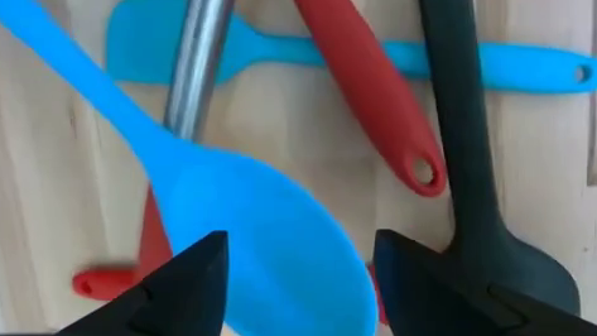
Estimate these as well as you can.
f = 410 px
[request] With x increasing rightward in the image, would sorting the list [the red spoon located at <356, 71>, the small blue spatula located at <501, 65>] by ascending x leave it unchanged?
[reply] Yes.
[request] After a left-right flip of the image, is the red spoon located at <356, 71> to the right or left of the black ladle located at <476, 173>?
[reply] Right.
[request] Were the small blue spatula located at <501, 65> exchanged with an item placed at the very middle of the picture, in which direction, left or right, would the item be carried?
[reply] Right.
[request] Suppose a robot drags the black ladle located at <476, 173> a little to the right. Relative to the image, is that away from the centre or toward the centre?
[reply] Away from the centre.
[request] With pixel rows counted downward from the top edge, which has the smaller row number, the small blue spatula located at <501, 65> or the black ladle located at <476, 173>?
[reply] The small blue spatula.
